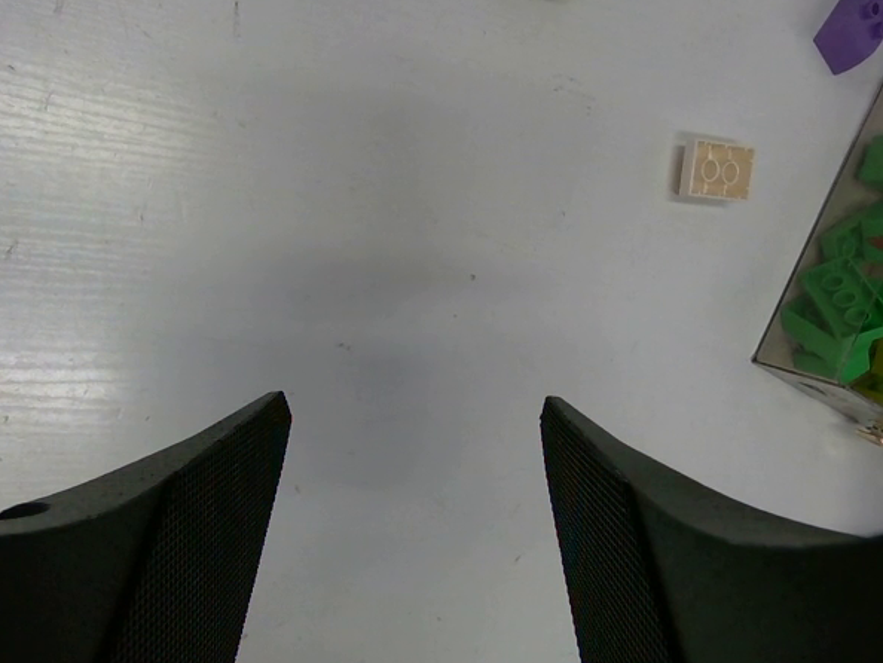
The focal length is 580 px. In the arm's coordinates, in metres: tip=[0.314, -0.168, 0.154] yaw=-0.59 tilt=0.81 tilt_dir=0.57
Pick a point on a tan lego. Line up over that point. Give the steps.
Tan lego: at (715, 168)
Spot straight below the gripper: (309, 328)
Error right in the image ≈ 0.229 m
Error up in the image ≈ 0.085 m
Image right, in the arm's axes = (cos(yaw), sin(yaw)) = (cos(-0.59), sin(-0.59)) = (0.831, -0.556)
Image up, in the arm's axes = (-sin(yaw), cos(yaw)) = (0.556, 0.831)
Move = error right × image right + error up × image up = 0.229 × (0.831, -0.556) + 0.085 × (0.556, 0.831) = (0.238, -0.057) m
Target = tip + move = (0.314, -0.168) + (0.238, -0.057) = (0.552, -0.225) m
Length of the move = √(0.238² + (-0.057)²) = 0.245 m
Already lined up (within 0.02 m)? 0.245 ≥ 0.02, so no
